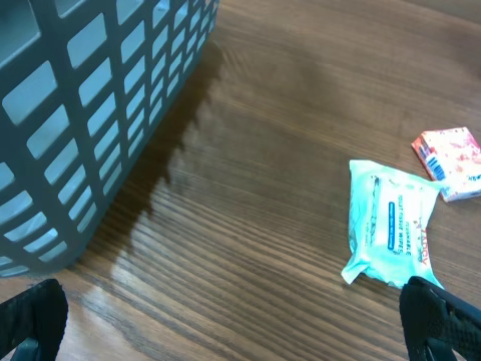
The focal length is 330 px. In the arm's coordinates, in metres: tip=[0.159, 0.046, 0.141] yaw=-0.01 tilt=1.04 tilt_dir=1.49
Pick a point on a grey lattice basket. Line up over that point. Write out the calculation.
Grey lattice basket: at (50, 76)
Going straight down, the gripper lands at: (205, 351)
Gap right in the picture ≈ -0.073 m
Gap up in the picture ≈ 0.078 m
Picture right, in the arm's axes = (cos(yaw), sin(yaw)) = (cos(-0.01), sin(-0.01)) = (1.000, -0.010)
Picture up, in the arm's axes = (-sin(yaw), cos(yaw)) = (0.010, 1.000)
Move = gap right × picture right + gap up × picture up = -0.073 × (1.000, -0.010) + 0.078 × (0.010, 1.000) = (-0.072, 0.079) m
New position = tip + move = (0.159, 0.046) + (-0.072, 0.079) = (0.087, 0.125) m
Length of the move = √((-0.072)² + 0.079²) = 0.107 m
Lined up before moving (within 0.02 m)? 0.107 ≥ 0.02, so no
